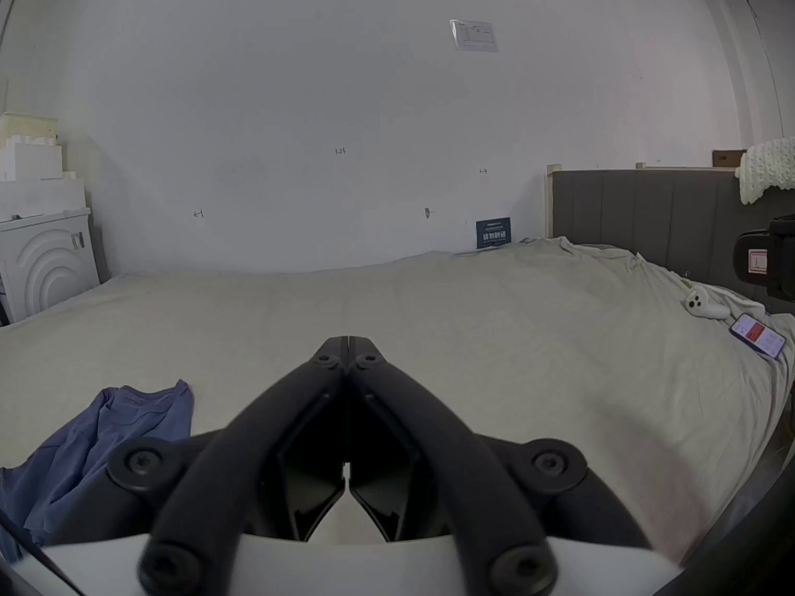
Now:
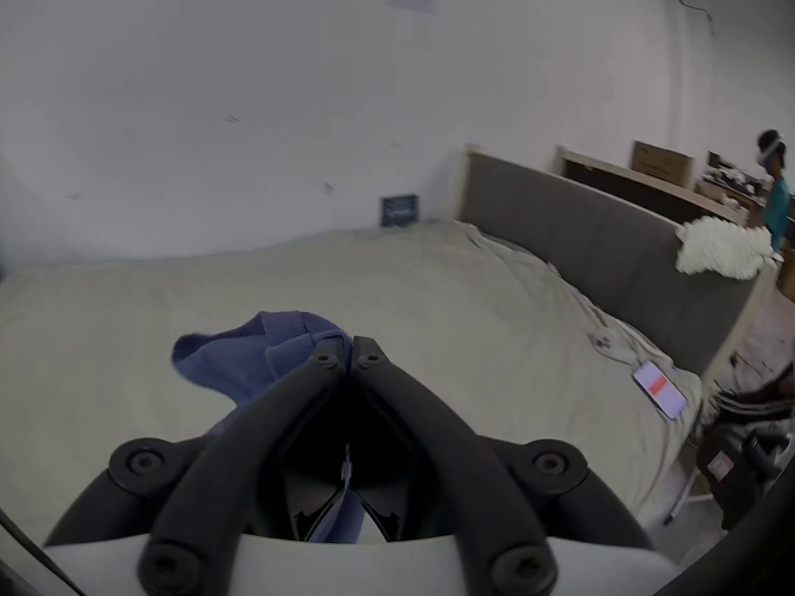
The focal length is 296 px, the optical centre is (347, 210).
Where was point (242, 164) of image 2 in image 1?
[350, 191]
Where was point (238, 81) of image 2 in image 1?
[344, 121]
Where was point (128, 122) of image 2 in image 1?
[251, 154]
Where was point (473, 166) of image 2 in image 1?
[555, 184]
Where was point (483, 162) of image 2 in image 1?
[564, 177]
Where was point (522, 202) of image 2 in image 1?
[603, 202]
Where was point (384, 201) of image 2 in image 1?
[480, 224]
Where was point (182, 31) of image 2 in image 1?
[295, 81]
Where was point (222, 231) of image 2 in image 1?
[330, 251]
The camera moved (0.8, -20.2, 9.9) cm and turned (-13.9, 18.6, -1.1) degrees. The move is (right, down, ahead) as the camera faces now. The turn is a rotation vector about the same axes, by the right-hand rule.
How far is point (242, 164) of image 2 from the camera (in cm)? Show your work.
Match in image 1: (350, 191)
Lens distortion: small
Corrected for the turn = (350, 191) rotated by (13.9, -18.6, 1.1) degrees = (249, 112)
Shift in y = 112 - 164 = -52 px
Pixels from centre = 112 - 210 = -98 px
Depth = (focal length * move down - pixels from centre * move ahead) / shift = (296 * (-20.2) - (-98) * 9.9) / (-52) = (-5979.2 - (-970.2)) / (-52) = -5009 / (-52) = 96.3 cm
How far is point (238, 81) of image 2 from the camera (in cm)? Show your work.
Match in image 1: (344, 121)
Lens distortion: too large to triangulate
Estimated depth ≈ 88.2 cm
